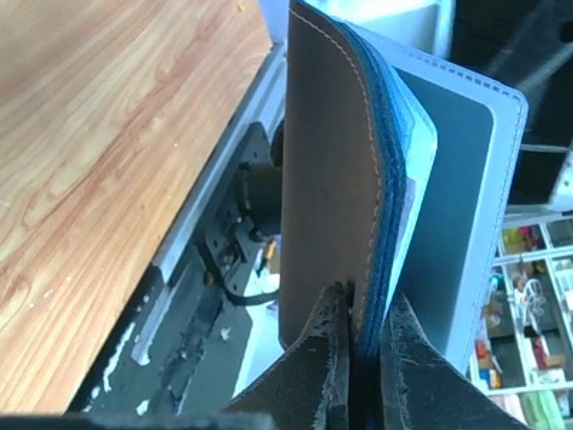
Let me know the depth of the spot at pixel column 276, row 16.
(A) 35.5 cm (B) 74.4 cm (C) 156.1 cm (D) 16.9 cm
B
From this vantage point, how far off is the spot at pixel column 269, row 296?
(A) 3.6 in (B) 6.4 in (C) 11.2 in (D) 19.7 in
D
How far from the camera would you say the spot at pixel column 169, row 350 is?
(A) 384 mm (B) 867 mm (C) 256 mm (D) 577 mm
A
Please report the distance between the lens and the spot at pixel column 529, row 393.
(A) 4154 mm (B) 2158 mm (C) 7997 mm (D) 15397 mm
A
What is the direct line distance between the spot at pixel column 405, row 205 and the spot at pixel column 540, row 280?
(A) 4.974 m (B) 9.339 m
A
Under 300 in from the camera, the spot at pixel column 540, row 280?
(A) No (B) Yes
B
